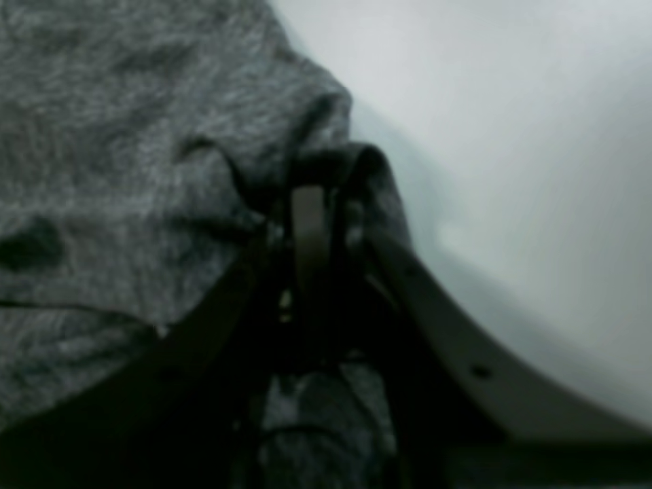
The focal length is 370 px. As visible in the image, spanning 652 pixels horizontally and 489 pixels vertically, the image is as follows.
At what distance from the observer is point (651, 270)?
0.383 ft

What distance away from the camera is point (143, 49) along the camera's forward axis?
12.1 centimetres

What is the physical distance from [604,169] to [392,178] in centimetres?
6.9

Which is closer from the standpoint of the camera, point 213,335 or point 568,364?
point 213,335

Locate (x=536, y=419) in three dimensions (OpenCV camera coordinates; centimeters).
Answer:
(2.8, 2.3, 4.9)

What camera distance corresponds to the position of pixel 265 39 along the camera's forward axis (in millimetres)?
119

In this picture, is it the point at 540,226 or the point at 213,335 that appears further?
the point at 540,226

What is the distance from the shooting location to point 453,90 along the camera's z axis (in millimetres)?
121

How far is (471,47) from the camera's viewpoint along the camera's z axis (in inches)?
4.81

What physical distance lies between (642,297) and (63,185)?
18.6cm

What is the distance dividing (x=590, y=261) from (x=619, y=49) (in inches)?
2.86

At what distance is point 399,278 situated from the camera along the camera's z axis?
0.265ft

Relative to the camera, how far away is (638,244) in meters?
0.12

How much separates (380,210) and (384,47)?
55 millimetres

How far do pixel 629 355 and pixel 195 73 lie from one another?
16.5 centimetres

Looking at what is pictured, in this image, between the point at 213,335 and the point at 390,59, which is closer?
the point at 213,335

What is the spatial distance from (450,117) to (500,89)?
0.063ft

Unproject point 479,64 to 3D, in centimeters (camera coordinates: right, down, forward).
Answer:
(5.1, -5.9, 12.2)

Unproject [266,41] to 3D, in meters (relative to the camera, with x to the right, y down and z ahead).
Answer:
(-0.019, -0.065, 0.119)

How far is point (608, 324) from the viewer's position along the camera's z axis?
4.54 inches

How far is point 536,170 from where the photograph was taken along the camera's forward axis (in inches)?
4.68
